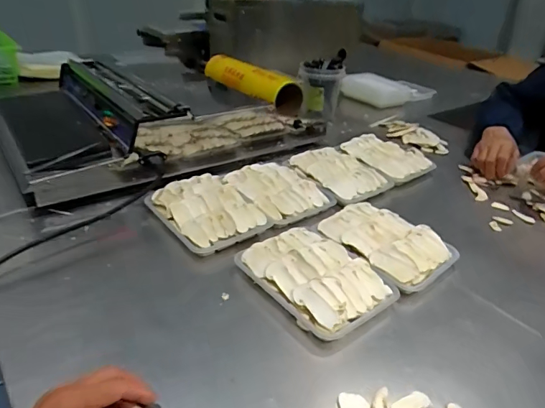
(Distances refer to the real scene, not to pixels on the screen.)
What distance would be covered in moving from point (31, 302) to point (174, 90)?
559 millimetres

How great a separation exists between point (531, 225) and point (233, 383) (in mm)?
578

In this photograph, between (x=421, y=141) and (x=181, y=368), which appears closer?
(x=181, y=368)

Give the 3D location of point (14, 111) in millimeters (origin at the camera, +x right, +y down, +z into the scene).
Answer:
(-606, -217, 1022)

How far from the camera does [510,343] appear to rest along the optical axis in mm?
487

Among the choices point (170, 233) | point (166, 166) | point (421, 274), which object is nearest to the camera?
point (421, 274)

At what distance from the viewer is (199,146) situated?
33.22 inches

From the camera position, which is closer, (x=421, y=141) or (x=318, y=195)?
(x=318, y=195)

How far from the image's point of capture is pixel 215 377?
0.431m

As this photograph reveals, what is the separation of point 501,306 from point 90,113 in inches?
29.49

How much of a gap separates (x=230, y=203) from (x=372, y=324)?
0.270 meters

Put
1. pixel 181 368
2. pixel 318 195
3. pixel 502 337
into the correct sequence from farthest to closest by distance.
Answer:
pixel 318 195 → pixel 502 337 → pixel 181 368

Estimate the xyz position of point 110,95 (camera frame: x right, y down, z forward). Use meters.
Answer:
(-0.290, -0.195, 0.773)

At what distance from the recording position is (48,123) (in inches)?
38.23

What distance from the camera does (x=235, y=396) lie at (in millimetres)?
412

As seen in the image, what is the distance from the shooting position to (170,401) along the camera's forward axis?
40.3cm

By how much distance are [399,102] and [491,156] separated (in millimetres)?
510

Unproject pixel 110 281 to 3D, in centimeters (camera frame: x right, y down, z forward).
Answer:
(-20.1, 9.6, 54.0)

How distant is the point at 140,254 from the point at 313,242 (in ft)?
0.781

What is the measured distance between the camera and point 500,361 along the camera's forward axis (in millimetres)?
464

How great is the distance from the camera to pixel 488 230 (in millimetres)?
690

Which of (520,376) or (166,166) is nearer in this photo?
(520,376)

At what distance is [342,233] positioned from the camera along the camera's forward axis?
608 mm
